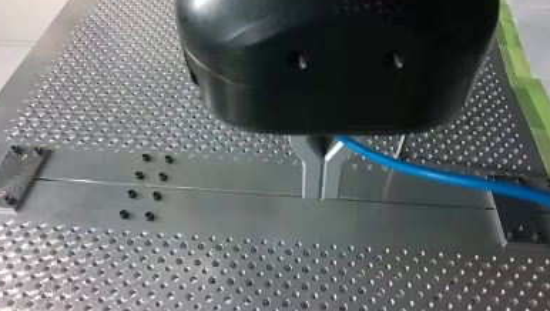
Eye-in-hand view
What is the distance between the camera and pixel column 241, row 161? 0.575 m
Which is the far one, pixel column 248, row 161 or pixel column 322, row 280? pixel column 248, row 161
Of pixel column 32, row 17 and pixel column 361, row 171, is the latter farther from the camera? nope
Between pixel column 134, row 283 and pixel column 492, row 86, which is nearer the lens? pixel column 134, row 283
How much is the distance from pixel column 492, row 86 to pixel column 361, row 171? 0.287 m
